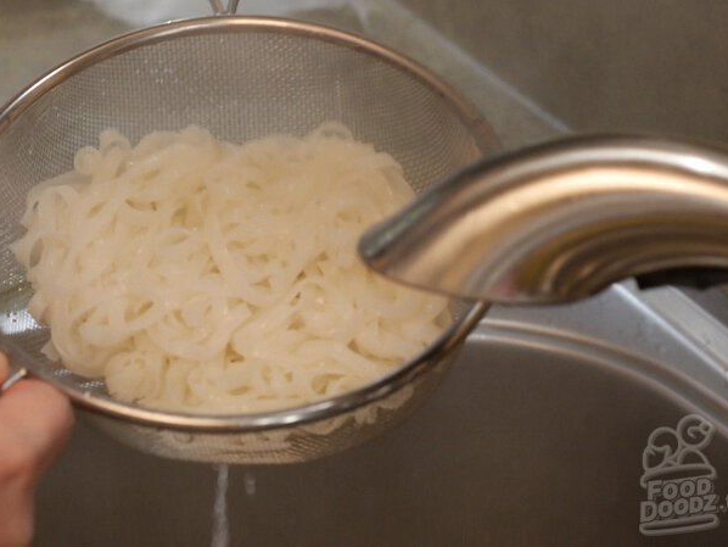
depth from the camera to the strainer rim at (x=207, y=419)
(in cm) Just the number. 56.8
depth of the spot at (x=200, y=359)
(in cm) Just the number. 63.6
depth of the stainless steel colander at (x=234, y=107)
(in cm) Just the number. 75.2
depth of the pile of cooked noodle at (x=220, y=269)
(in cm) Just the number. 66.3
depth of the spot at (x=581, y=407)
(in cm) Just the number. 71.5
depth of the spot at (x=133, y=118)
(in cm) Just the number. 74.0
